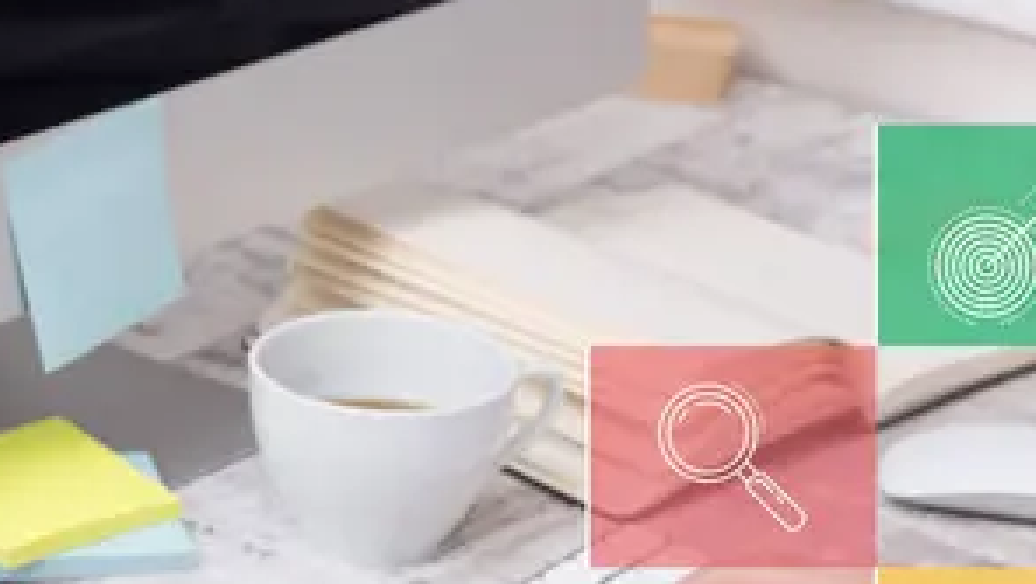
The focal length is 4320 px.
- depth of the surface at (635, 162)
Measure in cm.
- I'd estimate 156.6 cm.
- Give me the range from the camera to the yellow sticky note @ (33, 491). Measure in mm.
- Roughly 1287 mm from the viewpoint.
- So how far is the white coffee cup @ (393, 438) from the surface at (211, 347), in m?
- They're about 0.186 m apart.
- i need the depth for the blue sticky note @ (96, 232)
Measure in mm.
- Depth: 1303 mm.
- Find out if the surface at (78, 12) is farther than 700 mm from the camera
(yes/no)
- Yes
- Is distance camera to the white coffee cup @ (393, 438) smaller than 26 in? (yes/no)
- No
